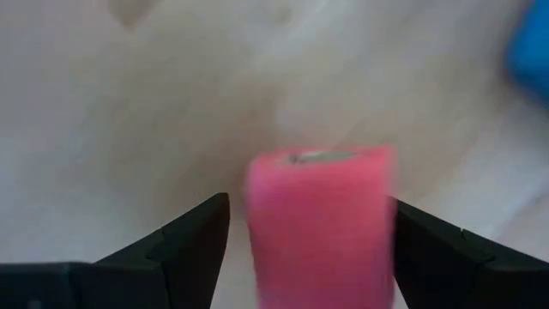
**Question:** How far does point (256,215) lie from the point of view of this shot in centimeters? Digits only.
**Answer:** 8.8

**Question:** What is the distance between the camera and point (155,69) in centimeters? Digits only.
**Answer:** 12.5

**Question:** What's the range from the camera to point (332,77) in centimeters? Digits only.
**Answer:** 14.1

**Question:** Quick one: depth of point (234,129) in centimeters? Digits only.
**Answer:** 13.6

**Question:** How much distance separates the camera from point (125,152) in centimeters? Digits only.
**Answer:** 12.7

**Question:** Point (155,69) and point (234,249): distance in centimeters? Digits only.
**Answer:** 9.5

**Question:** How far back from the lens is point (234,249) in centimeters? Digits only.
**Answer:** 14.3

